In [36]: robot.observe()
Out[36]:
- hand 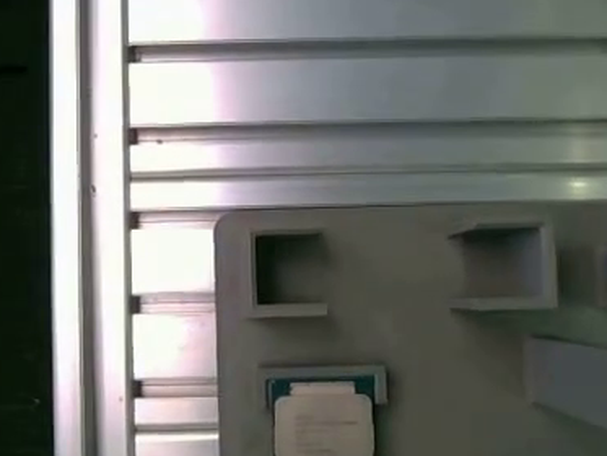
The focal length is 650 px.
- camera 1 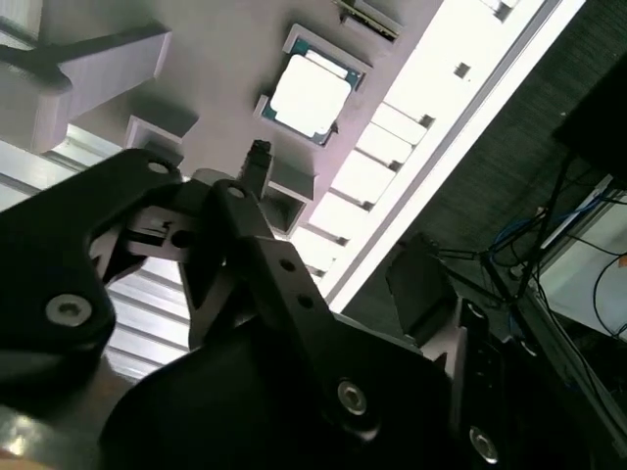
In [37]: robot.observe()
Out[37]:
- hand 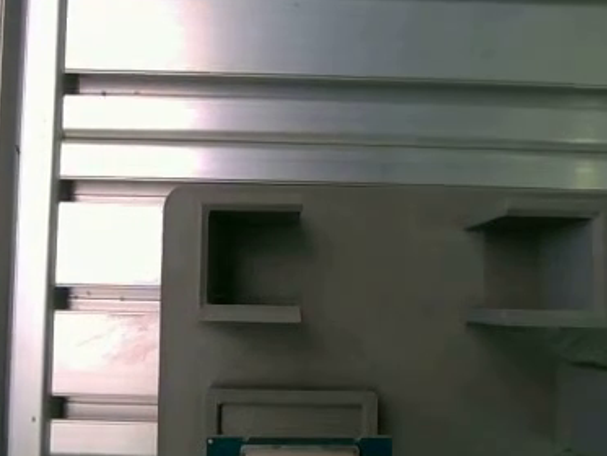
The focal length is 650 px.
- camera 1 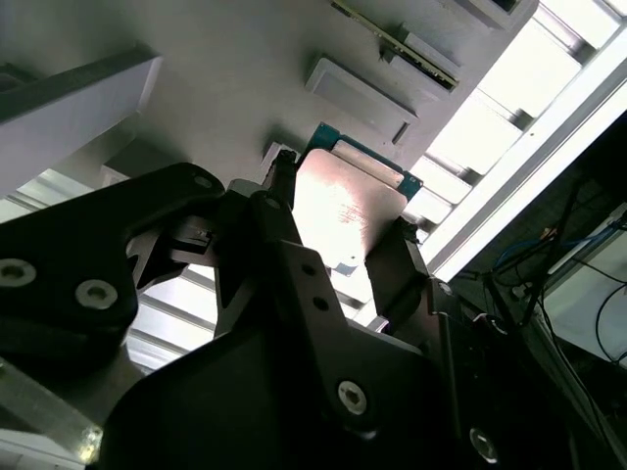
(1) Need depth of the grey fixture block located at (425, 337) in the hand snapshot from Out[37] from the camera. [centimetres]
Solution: 23.2 cm
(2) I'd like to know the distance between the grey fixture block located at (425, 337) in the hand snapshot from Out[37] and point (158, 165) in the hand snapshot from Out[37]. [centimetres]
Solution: 11.6 cm
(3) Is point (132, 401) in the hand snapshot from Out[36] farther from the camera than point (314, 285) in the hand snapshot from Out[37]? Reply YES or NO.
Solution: YES
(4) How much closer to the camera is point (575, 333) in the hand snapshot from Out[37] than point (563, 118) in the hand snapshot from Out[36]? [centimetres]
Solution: 8.4 cm
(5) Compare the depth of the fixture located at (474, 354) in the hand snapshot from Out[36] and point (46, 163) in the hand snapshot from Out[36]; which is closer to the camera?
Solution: the fixture located at (474, 354) in the hand snapshot from Out[36]
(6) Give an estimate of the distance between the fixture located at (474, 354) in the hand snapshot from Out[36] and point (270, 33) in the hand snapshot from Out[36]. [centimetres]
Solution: 17.9 cm
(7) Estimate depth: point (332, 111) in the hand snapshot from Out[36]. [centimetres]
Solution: 31.3 cm
